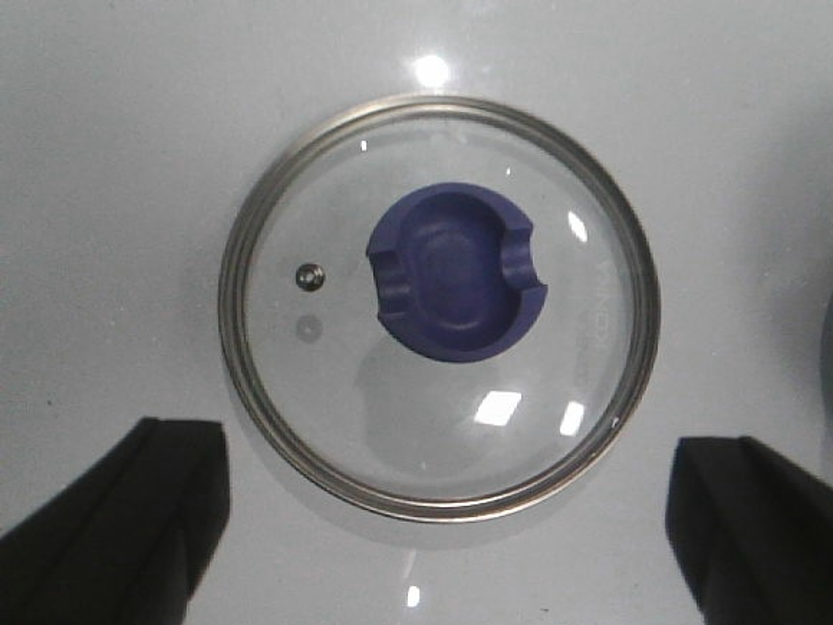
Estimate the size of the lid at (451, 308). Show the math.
Physical size ≈ 17.2 cm
Edge pixels: (220, 308), (658, 308)
Size in the image = 658 - 220 = 438 px
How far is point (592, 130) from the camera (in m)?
0.306
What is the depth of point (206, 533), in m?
0.093
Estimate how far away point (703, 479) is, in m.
0.095
